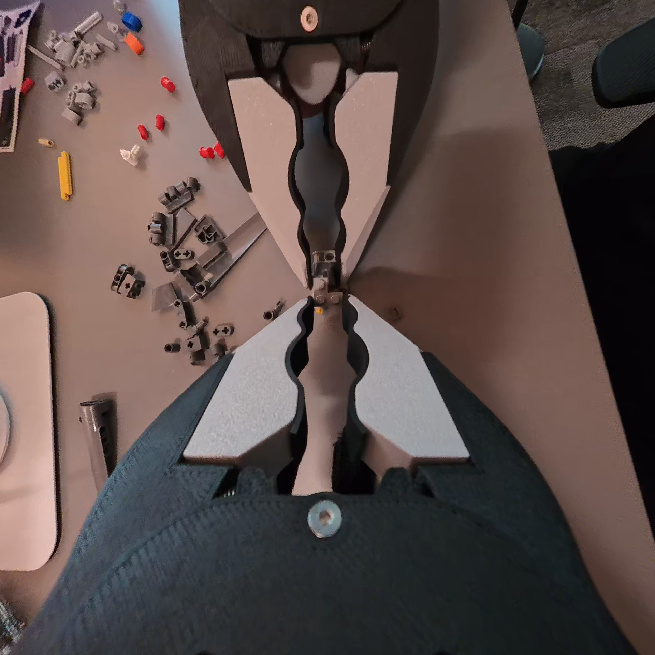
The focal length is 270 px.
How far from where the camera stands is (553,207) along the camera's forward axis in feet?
0.51

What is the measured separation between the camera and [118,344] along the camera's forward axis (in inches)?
8.63

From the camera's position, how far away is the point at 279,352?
9.4cm

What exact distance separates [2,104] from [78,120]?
109 millimetres

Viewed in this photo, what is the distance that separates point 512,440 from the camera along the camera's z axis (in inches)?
2.63

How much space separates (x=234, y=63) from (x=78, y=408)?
0.24 metres

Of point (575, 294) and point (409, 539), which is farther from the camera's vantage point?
point (575, 294)

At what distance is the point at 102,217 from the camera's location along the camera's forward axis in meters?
0.23

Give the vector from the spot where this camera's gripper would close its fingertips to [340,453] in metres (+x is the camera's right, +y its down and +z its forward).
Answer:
(0.008, 0.095, 0.021)

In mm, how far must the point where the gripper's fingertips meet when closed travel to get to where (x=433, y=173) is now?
107

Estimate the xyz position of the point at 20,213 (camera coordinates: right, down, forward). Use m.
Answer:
(-0.285, -0.106, 0.256)

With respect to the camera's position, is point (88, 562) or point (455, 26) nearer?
point (88, 562)

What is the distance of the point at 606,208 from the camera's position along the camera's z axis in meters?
0.20

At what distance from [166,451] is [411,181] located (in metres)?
0.19

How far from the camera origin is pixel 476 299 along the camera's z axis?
0.16 meters

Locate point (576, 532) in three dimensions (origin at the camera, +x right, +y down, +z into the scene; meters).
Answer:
(0.129, 0.106, 0.142)

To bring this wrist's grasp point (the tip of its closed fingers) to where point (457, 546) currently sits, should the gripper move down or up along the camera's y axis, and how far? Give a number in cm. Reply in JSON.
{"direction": "down", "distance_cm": 5.2}

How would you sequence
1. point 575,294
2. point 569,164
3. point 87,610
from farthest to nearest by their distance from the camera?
point 569,164 > point 575,294 > point 87,610

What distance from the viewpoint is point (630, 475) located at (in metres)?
0.14

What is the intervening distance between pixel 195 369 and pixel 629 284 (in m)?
0.31

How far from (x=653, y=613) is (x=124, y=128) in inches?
18.23

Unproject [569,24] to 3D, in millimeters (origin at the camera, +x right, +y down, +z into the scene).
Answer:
(753, -942, 853)

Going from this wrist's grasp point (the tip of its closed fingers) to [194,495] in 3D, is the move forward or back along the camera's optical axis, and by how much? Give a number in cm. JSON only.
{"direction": "back", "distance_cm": 9.6}

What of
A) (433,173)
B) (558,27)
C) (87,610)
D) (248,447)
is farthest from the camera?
(558,27)

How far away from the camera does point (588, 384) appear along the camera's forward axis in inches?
5.76

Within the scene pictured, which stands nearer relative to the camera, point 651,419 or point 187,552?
point 187,552
